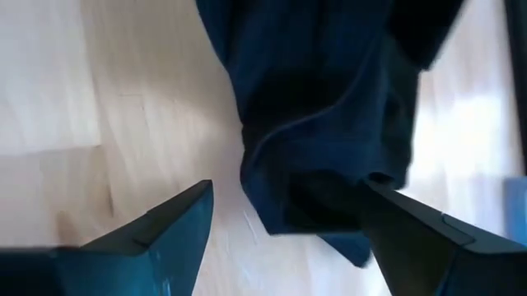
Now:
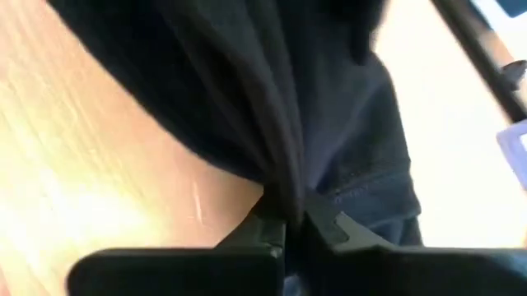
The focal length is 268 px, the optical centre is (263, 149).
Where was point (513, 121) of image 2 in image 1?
[525, 172]
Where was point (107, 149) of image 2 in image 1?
[191, 88]
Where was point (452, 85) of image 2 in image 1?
[487, 121]
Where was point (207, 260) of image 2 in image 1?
on the gripper
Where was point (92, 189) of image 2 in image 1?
[173, 119]
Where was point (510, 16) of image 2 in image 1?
out of view
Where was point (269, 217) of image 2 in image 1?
on the gripper
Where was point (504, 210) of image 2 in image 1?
hidden
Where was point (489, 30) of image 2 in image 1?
out of view
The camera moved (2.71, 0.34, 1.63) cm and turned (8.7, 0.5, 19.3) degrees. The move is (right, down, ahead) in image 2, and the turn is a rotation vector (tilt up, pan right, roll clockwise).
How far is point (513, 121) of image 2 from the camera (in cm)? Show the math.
Match in image 1: (525, 172)
Lens distortion: small
Without the rotation = (525, 172) rotated by (-8.7, -0.5, -19.3) degrees = (520, 125)
Shift in x = 520 − 513 = 7 px, too small to triangulate
Estimated depth ≈ 38.1 cm
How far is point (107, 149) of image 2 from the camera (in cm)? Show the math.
Match in image 1: (191, 88)
Lens distortion: small
Without the rotation = (191, 88) rotated by (-8.7, -0.5, -19.3) degrees = (180, 156)
Shift in x = 180 − 107 = 73 px
Pixels from centre = 180 − 263 = -83 px
Depth = (focal length × move right − pixels from centre × move ahead) ÷ shift = (268 × 2.71 − (-83) × 1.63) ÷ 73 = (726.28 − (-135.29)) ÷ 73 = 861.57 ÷ 73 = 11.8 cm
